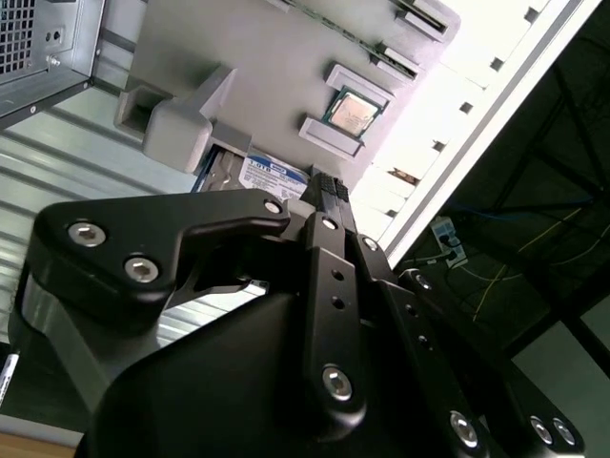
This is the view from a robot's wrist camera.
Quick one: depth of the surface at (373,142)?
340 millimeters
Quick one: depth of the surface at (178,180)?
363 millimeters
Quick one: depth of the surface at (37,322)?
73 millimeters
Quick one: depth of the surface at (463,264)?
1442 millimeters
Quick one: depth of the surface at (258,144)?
338 millimeters
